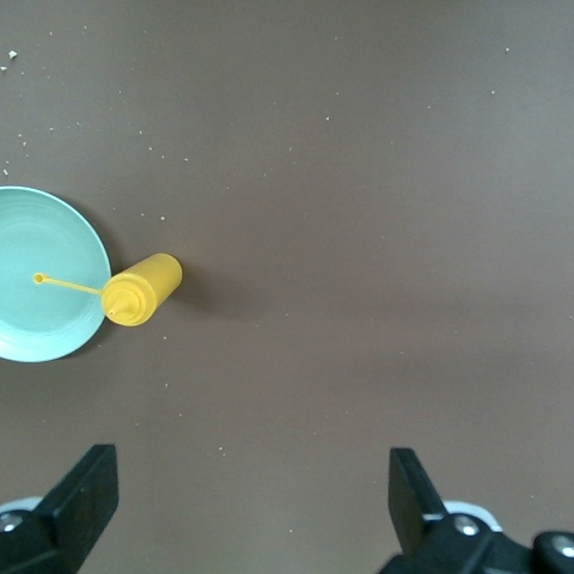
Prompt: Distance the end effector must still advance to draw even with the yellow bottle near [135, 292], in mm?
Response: 237 millimeters

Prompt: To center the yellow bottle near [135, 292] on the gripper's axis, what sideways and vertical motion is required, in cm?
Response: 12 centimeters left, 3 centimeters up

